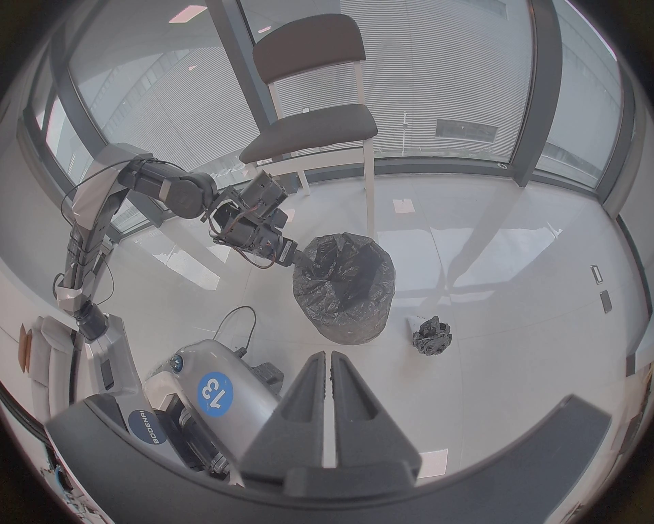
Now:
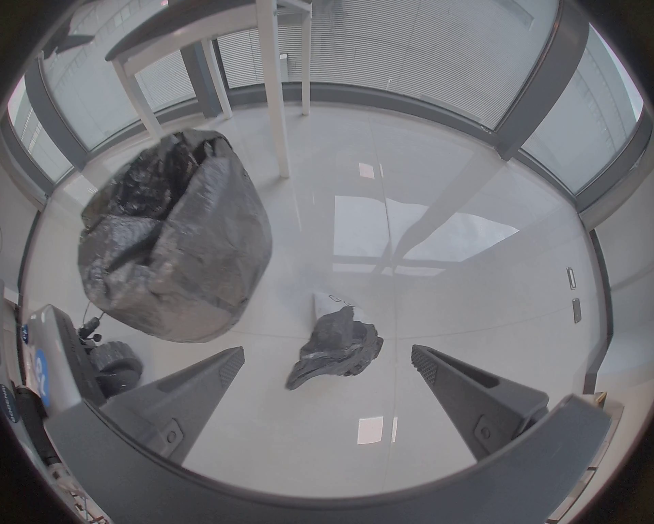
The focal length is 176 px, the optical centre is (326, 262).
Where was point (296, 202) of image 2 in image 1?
hidden
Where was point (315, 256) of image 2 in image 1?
[403, 294]
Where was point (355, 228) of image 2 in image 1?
[423, 273]
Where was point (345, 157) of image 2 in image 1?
[405, 222]
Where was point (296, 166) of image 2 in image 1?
[376, 234]
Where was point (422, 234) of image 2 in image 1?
[465, 270]
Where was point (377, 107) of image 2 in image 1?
[415, 171]
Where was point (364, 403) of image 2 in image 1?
[444, 381]
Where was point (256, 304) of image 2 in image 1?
hidden
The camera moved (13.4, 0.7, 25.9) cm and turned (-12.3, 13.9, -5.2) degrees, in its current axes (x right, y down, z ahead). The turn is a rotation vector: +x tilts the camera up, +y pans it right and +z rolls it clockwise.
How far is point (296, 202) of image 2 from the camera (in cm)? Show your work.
Match in image 1: hidden, so can't triangulate
Depth by eye ≈ 41.7 cm
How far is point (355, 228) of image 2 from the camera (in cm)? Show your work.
Match in image 1: (423, 273)
Lens distortion: too large to triangulate
Depth by eye ≈ 40.0 cm
